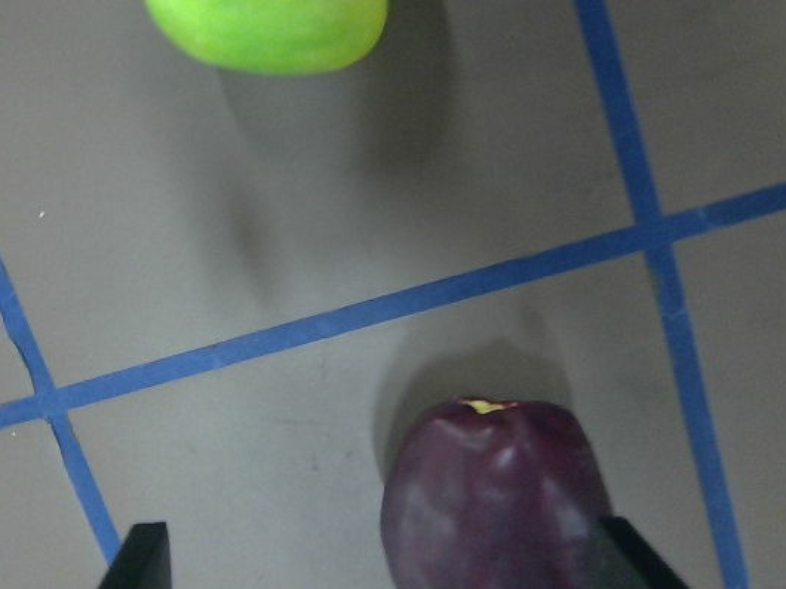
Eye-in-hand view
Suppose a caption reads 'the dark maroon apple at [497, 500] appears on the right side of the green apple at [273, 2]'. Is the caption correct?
yes
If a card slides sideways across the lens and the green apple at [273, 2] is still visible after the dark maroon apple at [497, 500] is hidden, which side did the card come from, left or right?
right
